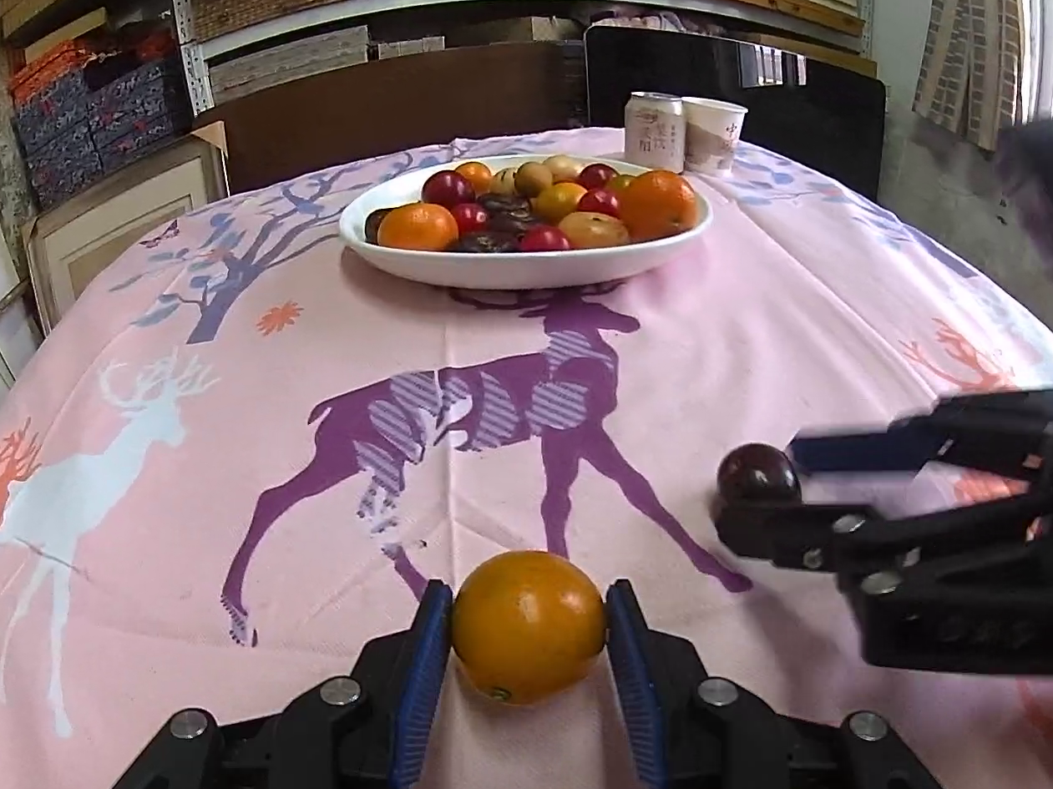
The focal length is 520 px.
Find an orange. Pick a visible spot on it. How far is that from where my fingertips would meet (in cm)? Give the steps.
Where the fingertips would meet: at (525, 603), depth ≈ 13.1 cm
Orange: at (527, 625), depth ≈ 10.7 cm
Ahead = object depth - fingertip depth = 10.7 - 13.1 = -2.4 cm
Right of the fingertips ≈ 0.0 cm
Down from the fingertips ≈ -0.1 cm
Straight-line distance = sqrt(ahead^2 + right^2 + down^2) = sqrt((-2.4)^2 + 0.0^2 + (-0.1)^2) = 2.4 cm
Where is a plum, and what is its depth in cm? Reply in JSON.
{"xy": [756, 469], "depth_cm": 15.7}
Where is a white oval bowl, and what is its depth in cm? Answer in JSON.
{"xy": [525, 275], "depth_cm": 24.6}
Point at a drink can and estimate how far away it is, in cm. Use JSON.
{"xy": [654, 132], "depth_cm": 42.7}
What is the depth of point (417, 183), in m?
0.38
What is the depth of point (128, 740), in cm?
11.2
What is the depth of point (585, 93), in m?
1.00
